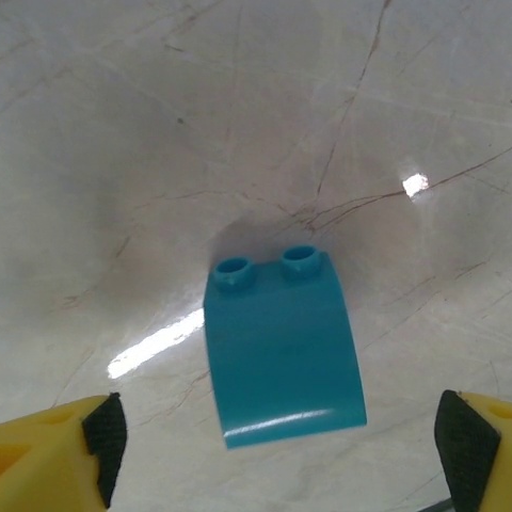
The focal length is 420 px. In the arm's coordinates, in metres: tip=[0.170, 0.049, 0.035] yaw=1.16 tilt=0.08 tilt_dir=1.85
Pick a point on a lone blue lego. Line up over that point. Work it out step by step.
Lone blue lego: pixel (284, 347)
Spot straight below the gripper: (280, 415)
Gap right in the picture: about 0.000 m
Gap up in the picture: about 0.017 m
Picture right, in the arm's axes = (cos(yaw), sin(yaw)) = (cos(1.16), sin(1.16)) = (0.399, 0.917)
Picture up, in the arm's axes = (-sin(yaw), cos(yaw)) = (-0.917, 0.399)
Move = gap right * picture right + gap up * picture up = 0.000 * (0.399, 0.917) + 0.017 * (-0.917, 0.399) = (-0.016, 0.007) m
Goal = tip + move = (0.170, 0.049) + (-0.016, 0.007) = (0.154, 0.056) m
Length of the move = sqrt((-0.016)^2 + 0.007^2) = 0.017 m
Lined up before moving (within 0.02 m)? 0.017 < 0.02, so yes
